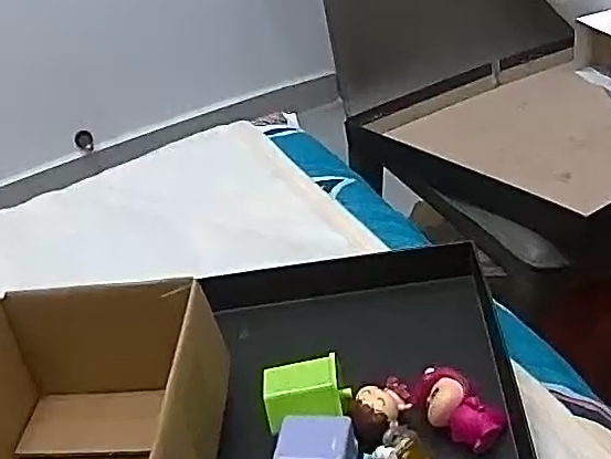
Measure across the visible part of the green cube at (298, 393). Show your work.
Physical size: about 5.4 cm
Opposite edges: (262, 403), (341, 382)
Size in pixels = sqrt((341 - 262)^2 + (403 - 382)^2) = 82 px
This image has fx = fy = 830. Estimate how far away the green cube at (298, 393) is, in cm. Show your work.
Distance = focal length * physical size / size in pixels = 830 * 5.4 / 82 = 54.7 cm
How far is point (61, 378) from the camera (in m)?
0.627
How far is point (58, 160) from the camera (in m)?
1.939
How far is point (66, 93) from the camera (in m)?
1.863
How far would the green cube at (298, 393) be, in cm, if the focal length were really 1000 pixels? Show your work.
Distance = focal length * physical size / size in pixels = 1000 * 5.4 / 82 = 65.9 cm
